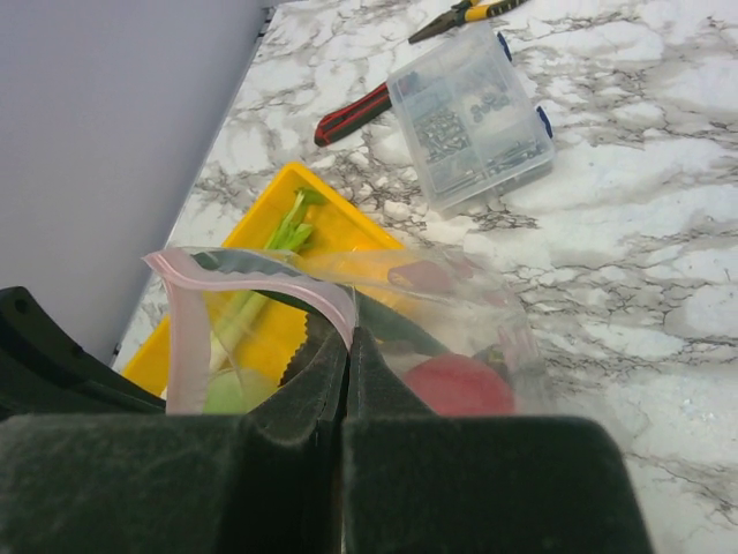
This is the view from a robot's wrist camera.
The 3D distance between the spot at pixel x=692, y=285 and the spot at pixel x=409, y=424 comes to 17.3 inches.
In this image, the depth of the spot at pixel x=692, y=285 is roughly 15.0 inches.
The photo places the spot at pixel x=120, y=479 at a depth of 1.2 inches.
